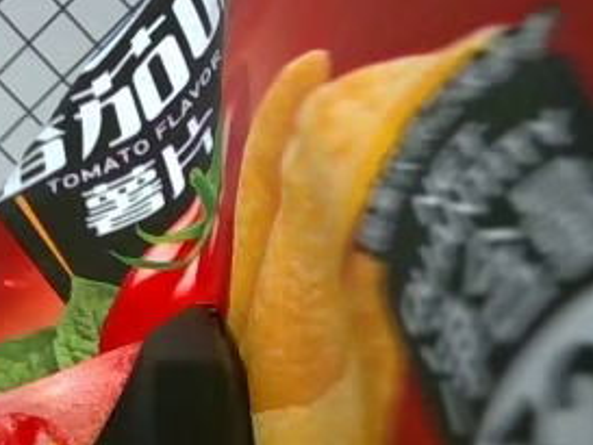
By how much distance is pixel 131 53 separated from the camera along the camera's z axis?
5.79 inches

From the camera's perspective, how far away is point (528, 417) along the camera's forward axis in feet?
0.164

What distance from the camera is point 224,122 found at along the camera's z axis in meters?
0.105

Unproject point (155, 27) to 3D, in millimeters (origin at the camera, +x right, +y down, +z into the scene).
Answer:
(-24, -34, 148)

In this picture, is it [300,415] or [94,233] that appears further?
[94,233]

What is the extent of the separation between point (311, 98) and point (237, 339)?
2.6 centimetres

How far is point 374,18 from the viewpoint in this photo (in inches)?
2.87

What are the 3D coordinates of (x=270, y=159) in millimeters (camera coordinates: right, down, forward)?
(-3, -6, 83)

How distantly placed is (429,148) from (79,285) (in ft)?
0.247

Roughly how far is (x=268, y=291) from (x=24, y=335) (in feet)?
0.177

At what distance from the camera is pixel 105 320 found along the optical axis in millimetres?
119

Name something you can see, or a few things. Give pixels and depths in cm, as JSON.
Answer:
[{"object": "bag", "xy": [494, 172], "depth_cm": 5.6}]

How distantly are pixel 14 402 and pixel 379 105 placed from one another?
6.6cm

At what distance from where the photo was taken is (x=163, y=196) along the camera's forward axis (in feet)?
0.422

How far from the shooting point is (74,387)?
106 mm

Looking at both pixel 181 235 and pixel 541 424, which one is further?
pixel 181 235

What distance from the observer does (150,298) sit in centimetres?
11.9

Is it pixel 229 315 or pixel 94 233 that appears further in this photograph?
pixel 94 233
